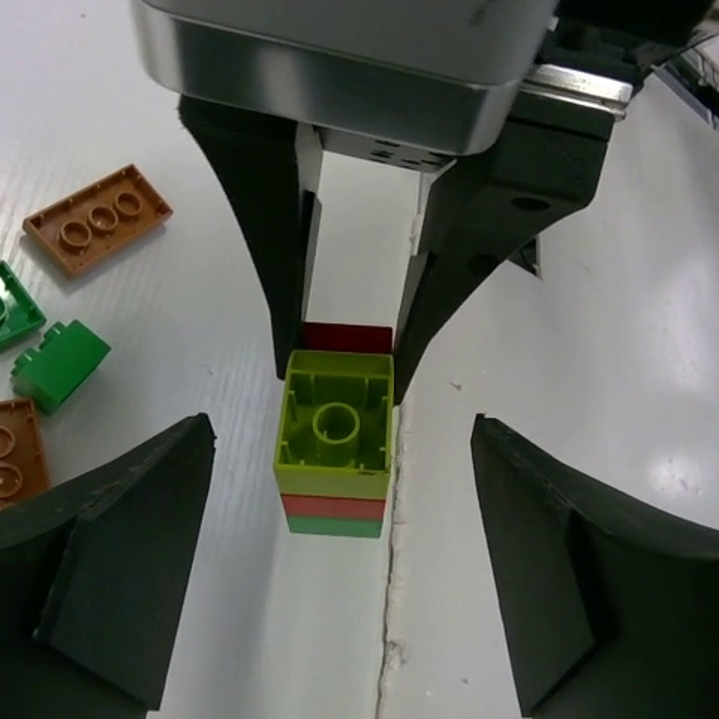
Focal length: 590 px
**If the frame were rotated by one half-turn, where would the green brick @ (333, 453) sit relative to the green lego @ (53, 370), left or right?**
left

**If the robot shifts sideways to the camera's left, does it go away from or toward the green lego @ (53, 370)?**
toward

